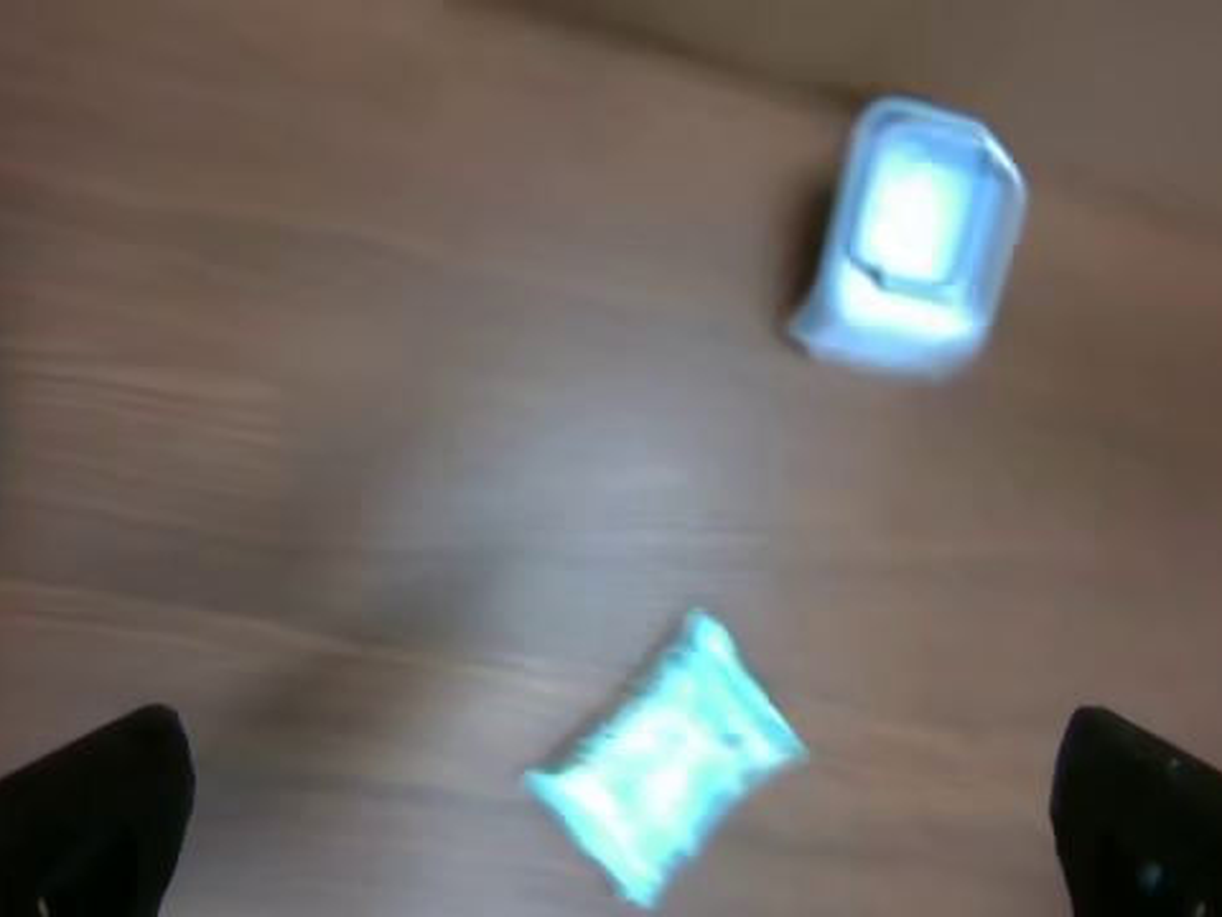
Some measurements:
> If a cloth were dragged sideways across the view toward the right, which would be the final one it met, the scanner or the packet at pixel (668, 750)?
the scanner
> To bring the scanner into the middle of the view after focusing on the packet at pixel (668, 750), should I tell the operator to pan left or right?
right
> If the gripper ignored the item closer to the image's top edge, which of the scanner or the packet at pixel (668, 750) would it pick?
the packet
